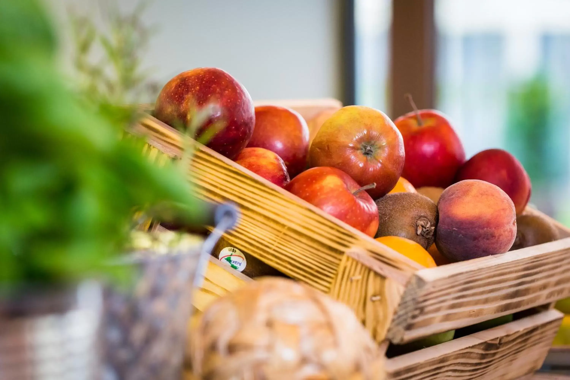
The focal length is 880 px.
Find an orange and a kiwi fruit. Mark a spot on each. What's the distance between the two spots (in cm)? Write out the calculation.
Orange: pixel (408, 249), depth ≈ 64.7 cm
Kiwi fruit: pixel (242, 260), depth ≈ 68.1 cm
Difference in the image plane ≈ 12.5 cm
Depth difference = 68.1 - 64.7 = 3.4 cm
Total distance = sqrt(difference in the image plane^2 + depth difference^2) = sqrt(12.5^2 + 3.4^2) = 13.0 cm
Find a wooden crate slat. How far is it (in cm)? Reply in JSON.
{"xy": [279, 197], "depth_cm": 63.1}
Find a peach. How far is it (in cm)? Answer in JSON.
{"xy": [475, 221], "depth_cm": 68.5}
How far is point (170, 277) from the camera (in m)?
0.464
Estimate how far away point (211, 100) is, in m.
0.684
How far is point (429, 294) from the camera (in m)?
0.594
